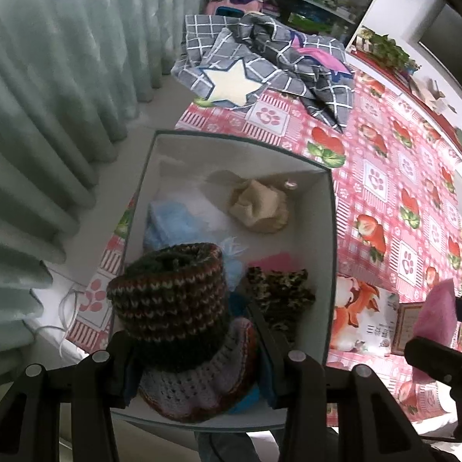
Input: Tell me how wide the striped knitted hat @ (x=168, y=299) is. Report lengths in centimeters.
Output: About 3.9 centimeters.
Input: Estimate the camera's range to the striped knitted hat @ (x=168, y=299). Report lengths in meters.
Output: About 0.070 meters.
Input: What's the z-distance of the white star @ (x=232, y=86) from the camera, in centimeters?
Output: About 33.9 centimeters.
